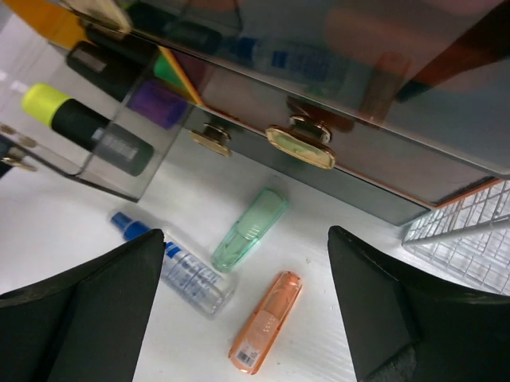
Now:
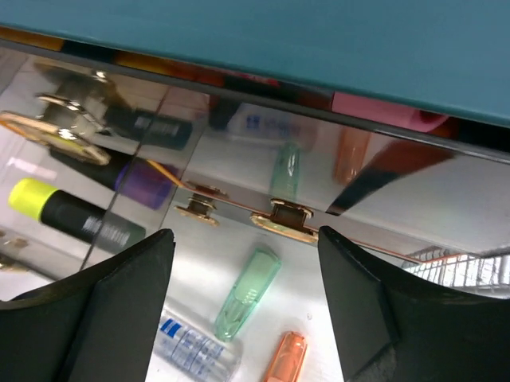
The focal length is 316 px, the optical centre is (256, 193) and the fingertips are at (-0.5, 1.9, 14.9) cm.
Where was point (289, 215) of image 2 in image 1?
[307, 133]
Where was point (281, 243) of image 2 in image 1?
[291, 185]
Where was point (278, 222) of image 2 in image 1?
[295, 136]
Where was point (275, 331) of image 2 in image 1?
[272, 268]
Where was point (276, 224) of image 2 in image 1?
[293, 140]
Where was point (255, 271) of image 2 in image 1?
[261, 208]
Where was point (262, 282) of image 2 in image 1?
[267, 219]
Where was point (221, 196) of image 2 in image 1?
[239, 122]
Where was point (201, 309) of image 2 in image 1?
[201, 239]
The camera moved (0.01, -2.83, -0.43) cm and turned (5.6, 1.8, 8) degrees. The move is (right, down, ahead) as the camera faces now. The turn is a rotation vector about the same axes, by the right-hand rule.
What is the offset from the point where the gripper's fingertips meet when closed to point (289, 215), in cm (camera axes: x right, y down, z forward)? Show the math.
Match in image 1: (307, 133)
Lens distortion: small
With the camera's turn undone = (307, 133) rotated by (-5.6, -1.8, -8) degrees = (290, 159)
Disparity in y = 159 - 215 = -56 px
Pixels from centre = 159 - 193 = -34 px
Depth = (focal length * move down - pixels from centre * move ahead) / disparity = (316 * (-2.83) - (-34) * (-0.43)) / (-56) = (-894.28 - 14.62) / (-56) = -908.9 / (-56) = 16.2 cm
Right of the camera = (x - centre x) * depth / focal length = (289 - 256) * 16.2 / 316 = 1.7 cm
Down from the camera = (y - centre y) * depth / focal length = (215 - 193) * 16.2 / 316 = 1.1 cm
Offset = (right, down, depth) - fingertips = (1.7, 1.1, 16.2) - (-0.5, 1.9, 14.9) = (2.2, -0.8, 1.3) cm
Between the fingers? maybe
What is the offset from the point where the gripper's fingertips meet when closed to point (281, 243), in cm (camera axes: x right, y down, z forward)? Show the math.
Match in image 1: (291, 185)
Lens distortion: small
With the camera's turn undone = (291, 185) rotated by (-5.6, -1.8, -8) degrees = (282, 212)
Disparity in y = 212 - 243 = -31 px
Pixels from centre = 212 - 193 = 19 px
Depth = (focal length * move down - pixels from centre * move ahead) / disparity = (316 * (-2.83) - 19 * (-0.43)) / (-31) = (-894.28 - (-8.17)) / (-31) = -886.11 / (-31) = 28.6 cm
Right of the camera = (x - centre x) * depth / focal length = (281 - 256) * 28.6 / 316 = 2.3 cm
Down from the camera = (y - centre y) * depth / focal length = (243 - 193) * 28.6 / 316 = 4.5 cm
Offset = (right, down, depth) - fingertips = (2.3, 4.5, 28.6) - (-0.5, 1.9, 14.9) = (2.8, 2.6, 13.7) cm
Between the fingers? no
